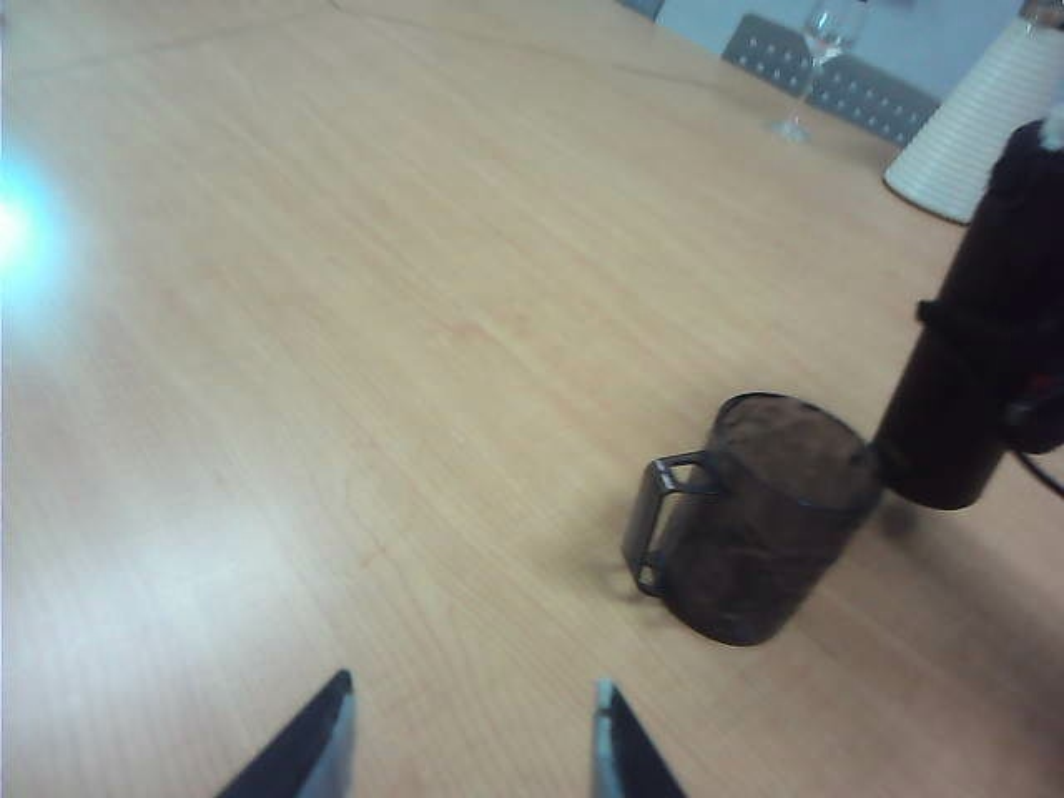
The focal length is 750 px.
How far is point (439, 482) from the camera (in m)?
0.394
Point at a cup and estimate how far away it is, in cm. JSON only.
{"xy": [752, 577], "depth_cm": 32.8}
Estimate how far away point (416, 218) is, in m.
0.618
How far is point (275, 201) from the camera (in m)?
0.580
